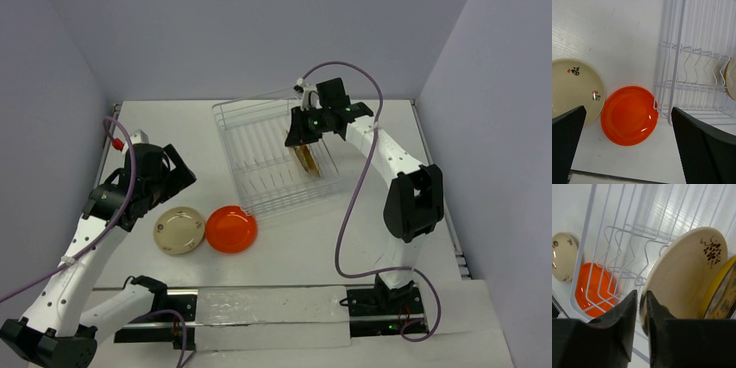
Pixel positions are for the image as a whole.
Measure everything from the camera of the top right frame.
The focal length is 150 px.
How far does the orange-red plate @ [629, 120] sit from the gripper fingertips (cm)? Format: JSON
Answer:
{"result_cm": 24.0}
